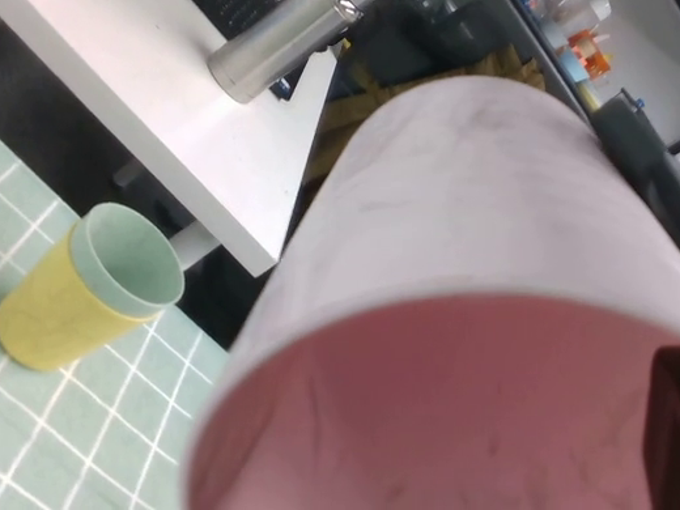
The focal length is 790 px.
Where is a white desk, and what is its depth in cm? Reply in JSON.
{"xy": [111, 52], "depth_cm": 85.1}
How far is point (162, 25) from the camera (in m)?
1.011
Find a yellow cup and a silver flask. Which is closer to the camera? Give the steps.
Yellow cup: pixel (72, 301), depth ≈ 47.2 cm
Silver flask: pixel (289, 26), depth ≈ 103.2 cm
Comparison: 47.2 < 103.2
Closer to the camera: yellow cup
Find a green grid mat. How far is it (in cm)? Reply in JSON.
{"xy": [72, 445], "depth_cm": 50.3}
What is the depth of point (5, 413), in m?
0.475
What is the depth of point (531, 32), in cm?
236.7
